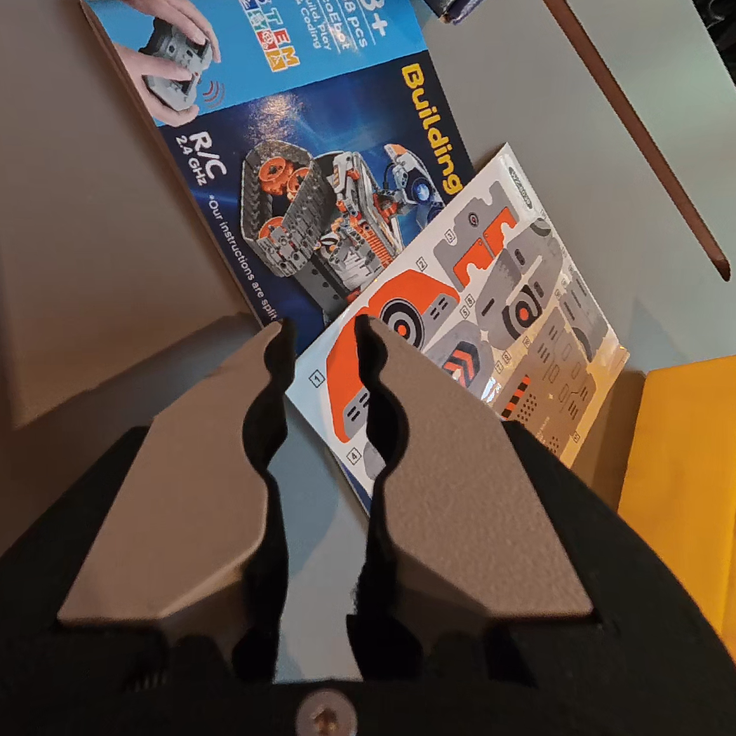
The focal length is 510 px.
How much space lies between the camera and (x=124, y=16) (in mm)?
134

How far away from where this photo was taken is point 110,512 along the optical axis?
0.245ft

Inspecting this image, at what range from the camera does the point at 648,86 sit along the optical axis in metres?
0.342

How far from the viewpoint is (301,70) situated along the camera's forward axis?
169 mm

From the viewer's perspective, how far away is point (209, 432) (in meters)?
0.091

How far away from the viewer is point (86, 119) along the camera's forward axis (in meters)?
0.130

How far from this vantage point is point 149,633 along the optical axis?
0.199ft

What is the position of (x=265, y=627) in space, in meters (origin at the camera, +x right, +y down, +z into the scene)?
(-0.031, 0.075, 0.145)

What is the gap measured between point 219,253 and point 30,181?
1.94 inches

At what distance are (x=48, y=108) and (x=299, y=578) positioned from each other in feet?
0.481

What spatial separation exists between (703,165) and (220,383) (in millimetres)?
412

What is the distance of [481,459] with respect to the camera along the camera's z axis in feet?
0.291

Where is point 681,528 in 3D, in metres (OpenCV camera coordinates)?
(0.135, 0.071, 0.236)

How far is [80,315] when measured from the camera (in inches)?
4.91

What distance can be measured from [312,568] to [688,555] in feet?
0.552

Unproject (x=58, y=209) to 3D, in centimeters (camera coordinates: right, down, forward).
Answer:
(-7.9, -3.9, 12.4)
